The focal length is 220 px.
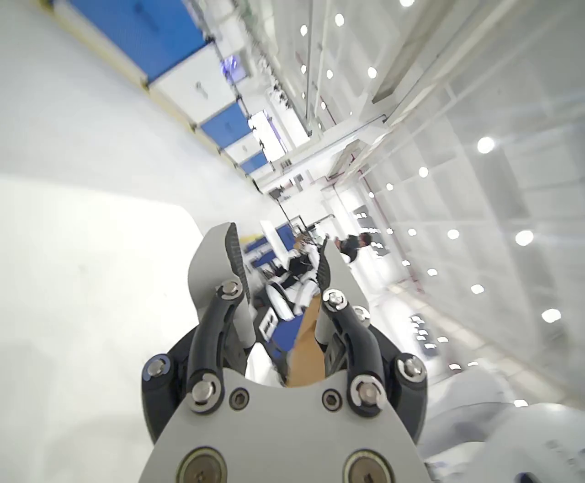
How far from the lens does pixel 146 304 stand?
38.5cm

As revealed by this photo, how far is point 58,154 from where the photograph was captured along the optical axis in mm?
1139

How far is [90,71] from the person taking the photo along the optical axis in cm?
177.3

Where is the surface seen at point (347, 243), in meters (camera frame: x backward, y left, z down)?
(-2.566, -0.735, -0.046)

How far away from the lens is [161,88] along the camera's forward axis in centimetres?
298.2

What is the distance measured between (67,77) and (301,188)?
709.4 centimetres

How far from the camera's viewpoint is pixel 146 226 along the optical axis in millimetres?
491

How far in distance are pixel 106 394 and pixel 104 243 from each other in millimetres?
238

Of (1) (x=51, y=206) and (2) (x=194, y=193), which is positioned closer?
(1) (x=51, y=206)

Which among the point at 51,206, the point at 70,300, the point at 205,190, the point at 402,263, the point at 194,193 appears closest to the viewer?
the point at 70,300

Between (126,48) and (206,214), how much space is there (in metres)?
2.066

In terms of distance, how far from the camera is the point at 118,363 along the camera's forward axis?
0.952 feet

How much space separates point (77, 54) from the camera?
1673 mm

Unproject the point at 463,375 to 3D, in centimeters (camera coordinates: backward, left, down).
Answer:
(-45.3, -39.4, 28.2)

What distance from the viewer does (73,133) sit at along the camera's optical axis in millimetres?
1312

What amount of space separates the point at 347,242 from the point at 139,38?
329.4 centimetres

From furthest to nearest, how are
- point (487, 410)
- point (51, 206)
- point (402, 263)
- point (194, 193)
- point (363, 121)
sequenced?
point (402, 263), point (363, 121), point (194, 193), point (487, 410), point (51, 206)

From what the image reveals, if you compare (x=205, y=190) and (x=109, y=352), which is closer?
(x=109, y=352)

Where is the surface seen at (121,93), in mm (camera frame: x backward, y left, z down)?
(-2146, 1706, -1604)

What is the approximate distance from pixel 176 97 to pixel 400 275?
836.5 centimetres

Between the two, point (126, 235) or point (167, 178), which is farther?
point (167, 178)

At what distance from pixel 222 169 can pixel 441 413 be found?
504.2 centimetres

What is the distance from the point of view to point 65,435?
19.5 cm
